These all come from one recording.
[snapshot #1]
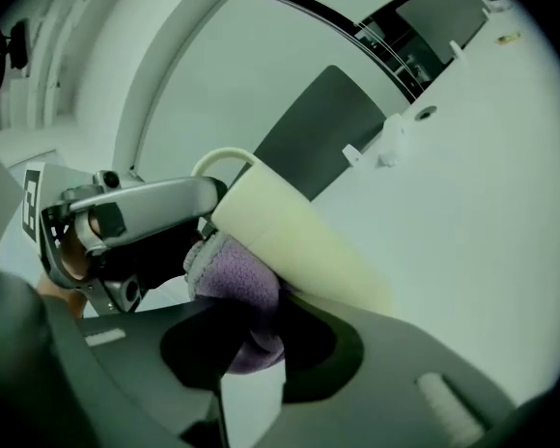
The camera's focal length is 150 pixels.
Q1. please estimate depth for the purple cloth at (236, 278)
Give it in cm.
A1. About 8.3cm.

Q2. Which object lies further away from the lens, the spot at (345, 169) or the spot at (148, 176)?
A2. The spot at (148, 176).

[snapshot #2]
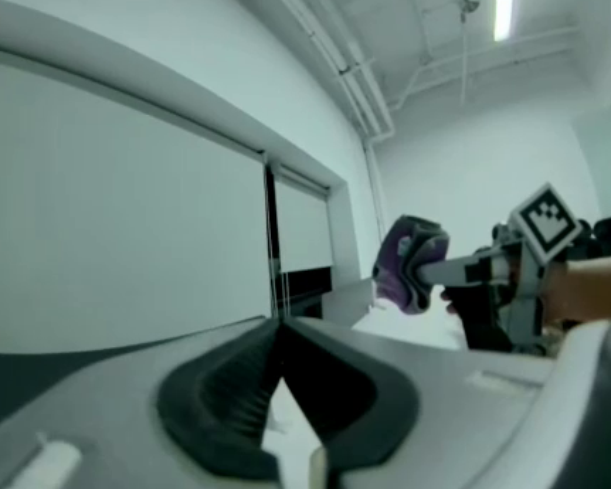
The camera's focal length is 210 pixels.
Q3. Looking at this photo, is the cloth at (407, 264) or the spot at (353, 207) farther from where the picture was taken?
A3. The spot at (353, 207).

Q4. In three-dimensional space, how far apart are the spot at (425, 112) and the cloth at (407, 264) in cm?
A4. About 348.6cm.

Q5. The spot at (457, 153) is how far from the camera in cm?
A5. About 248.1cm.

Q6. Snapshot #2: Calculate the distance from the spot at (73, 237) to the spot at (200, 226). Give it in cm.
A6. About 41.7cm.

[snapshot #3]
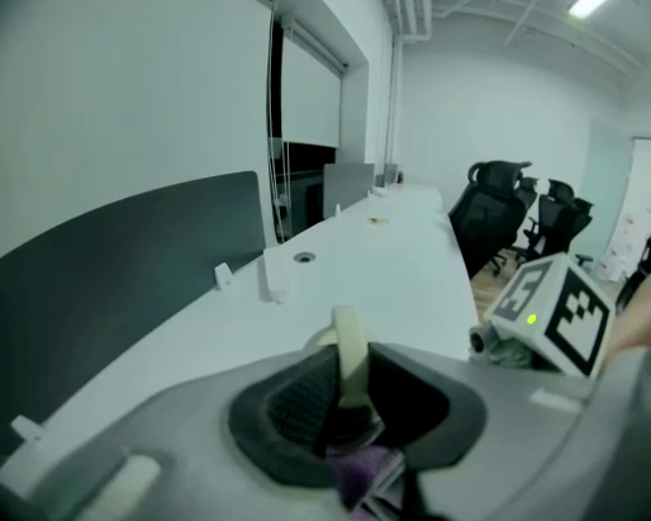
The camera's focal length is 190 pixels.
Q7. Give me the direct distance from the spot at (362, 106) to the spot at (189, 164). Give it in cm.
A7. About 132.4cm.

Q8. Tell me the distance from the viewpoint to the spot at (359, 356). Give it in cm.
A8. About 10.1cm.

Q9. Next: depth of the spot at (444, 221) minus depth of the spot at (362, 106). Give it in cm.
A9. About -22.2cm.

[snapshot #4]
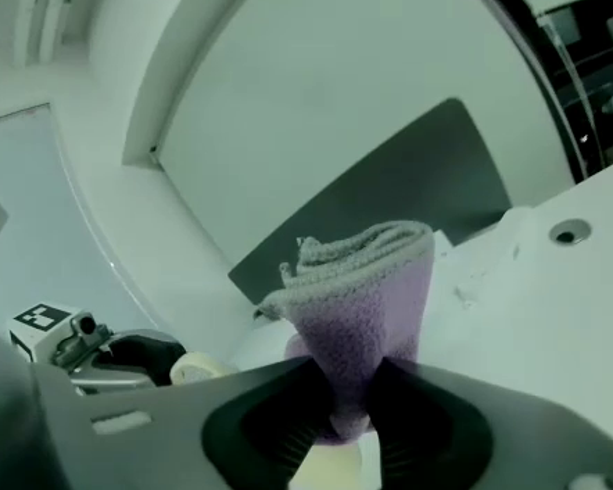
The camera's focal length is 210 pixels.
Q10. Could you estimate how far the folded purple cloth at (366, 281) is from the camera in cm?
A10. About 7.9cm.

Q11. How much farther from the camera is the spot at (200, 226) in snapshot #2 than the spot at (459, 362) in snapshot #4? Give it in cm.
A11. 53.3cm.

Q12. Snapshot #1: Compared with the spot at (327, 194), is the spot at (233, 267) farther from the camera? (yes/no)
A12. No.

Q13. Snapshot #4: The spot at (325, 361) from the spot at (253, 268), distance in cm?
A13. About 61.0cm.

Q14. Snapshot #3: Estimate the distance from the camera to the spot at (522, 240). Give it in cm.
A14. About 212.9cm.

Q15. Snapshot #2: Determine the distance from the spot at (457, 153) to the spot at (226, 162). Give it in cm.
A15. About 302.6cm.

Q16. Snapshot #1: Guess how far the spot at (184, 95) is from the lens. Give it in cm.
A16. About 49.0cm.

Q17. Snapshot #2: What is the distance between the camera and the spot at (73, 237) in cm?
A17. About 35.7cm.

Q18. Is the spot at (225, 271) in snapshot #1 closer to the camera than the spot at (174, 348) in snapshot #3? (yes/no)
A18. Yes.

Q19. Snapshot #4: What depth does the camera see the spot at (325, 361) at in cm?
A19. About 8.6cm.

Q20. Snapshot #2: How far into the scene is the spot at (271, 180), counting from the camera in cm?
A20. About 122.9cm.

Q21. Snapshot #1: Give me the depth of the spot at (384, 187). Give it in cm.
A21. About 24.1cm.

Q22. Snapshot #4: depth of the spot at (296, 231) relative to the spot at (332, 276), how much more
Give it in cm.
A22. About 43.8cm.

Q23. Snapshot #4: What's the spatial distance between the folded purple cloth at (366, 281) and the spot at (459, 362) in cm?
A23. About 22.3cm.

